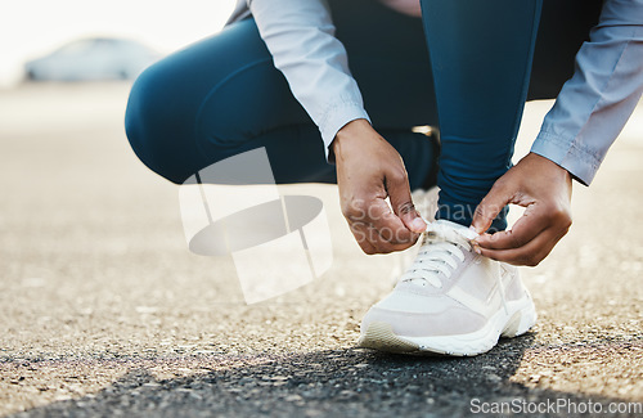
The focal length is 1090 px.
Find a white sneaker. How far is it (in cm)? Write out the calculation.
Location: (449, 300)
Opposite edges: (362, 324), (521, 282)
Size in the image = sqrt((521 - 362)**2 + (324 - 282)**2) = 164 px
Real size ~ 19.7 cm
Depth = focal length * real size / size in the image = 1090 * 19.7 / 164 = 130.9 cm
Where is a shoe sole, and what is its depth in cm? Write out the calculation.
Location: (454, 342)
Opposite edges: (360, 346), (535, 322)
Size in the image = sqrt((535 - 360)**2 + (346 - 322)**2) = 177 px
Real size ~ 20.7 cm
Depth = focal length * real size / size in the image = 1090 * 20.7 / 177 = 127.5 cm
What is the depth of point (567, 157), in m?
1.258
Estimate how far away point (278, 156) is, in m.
1.565
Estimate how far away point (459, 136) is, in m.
1.290
